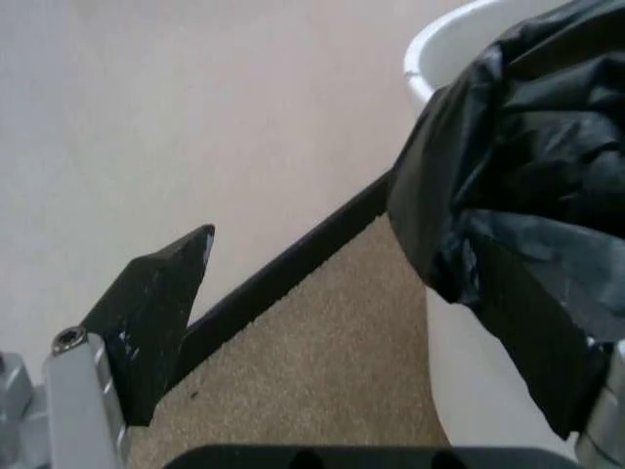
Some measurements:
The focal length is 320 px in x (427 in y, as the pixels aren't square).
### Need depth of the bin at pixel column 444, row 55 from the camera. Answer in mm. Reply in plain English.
The camera sees the bin at pixel column 444, row 55 at a depth of 262 mm.

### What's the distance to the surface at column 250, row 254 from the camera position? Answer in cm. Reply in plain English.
The depth of the surface at column 250, row 254 is 44.9 cm.

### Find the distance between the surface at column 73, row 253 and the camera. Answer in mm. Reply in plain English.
The surface at column 73, row 253 has a depth from the camera of 316 mm.

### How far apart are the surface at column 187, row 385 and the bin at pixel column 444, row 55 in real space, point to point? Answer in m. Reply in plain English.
The 3D distance between the surface at column 187, row 385 and the bin at pixel column 444, row 55 comes to 0.421 m.

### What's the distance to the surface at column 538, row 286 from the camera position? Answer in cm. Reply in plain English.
Looking through the camera, the surface at column 538, row 286 is about 8.4 cm away.

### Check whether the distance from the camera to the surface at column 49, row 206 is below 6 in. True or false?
false

